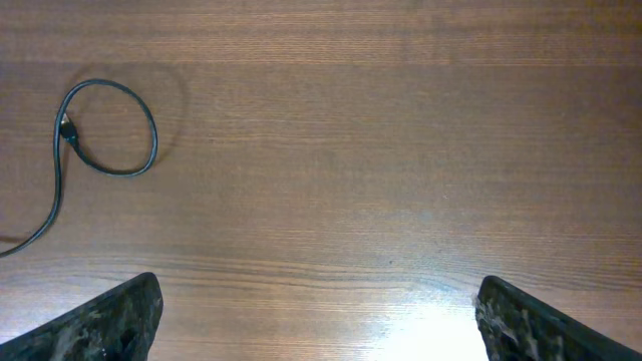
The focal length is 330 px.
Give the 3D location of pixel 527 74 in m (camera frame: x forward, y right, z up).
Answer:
(0.401, 0.259, 0.130)

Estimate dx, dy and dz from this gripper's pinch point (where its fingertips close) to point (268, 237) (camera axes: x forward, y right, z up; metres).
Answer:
(0.304, -0.061, -0.036)

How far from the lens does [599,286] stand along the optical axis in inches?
15.78

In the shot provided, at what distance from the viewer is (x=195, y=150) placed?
39.8cm

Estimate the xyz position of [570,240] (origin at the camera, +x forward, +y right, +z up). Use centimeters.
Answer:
(40.1, 31.3, -7.6)

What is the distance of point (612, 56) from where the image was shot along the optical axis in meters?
0.401

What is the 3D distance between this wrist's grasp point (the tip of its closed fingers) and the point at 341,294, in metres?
0.324

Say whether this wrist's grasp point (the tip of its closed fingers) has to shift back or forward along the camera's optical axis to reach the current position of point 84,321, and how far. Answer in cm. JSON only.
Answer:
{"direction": "back", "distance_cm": 2.9}

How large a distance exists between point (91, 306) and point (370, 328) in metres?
0.381

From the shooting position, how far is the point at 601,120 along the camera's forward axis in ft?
1.315

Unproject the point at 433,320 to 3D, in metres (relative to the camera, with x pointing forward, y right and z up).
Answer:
(0.400, 0.143, -0.174)

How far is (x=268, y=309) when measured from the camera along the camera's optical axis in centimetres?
39.9

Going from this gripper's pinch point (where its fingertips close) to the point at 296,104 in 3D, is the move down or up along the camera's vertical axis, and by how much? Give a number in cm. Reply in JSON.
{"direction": "up", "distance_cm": 12.6}

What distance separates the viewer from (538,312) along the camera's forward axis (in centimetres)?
7.0

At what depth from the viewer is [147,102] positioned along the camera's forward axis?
398mm

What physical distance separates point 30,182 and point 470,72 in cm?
56.0

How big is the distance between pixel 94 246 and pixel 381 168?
365mm

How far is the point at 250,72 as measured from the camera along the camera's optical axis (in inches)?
15.70

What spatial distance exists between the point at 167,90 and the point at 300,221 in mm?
229

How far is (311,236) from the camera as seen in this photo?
0.399m

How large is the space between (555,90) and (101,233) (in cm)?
58.8

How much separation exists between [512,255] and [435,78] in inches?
9.37
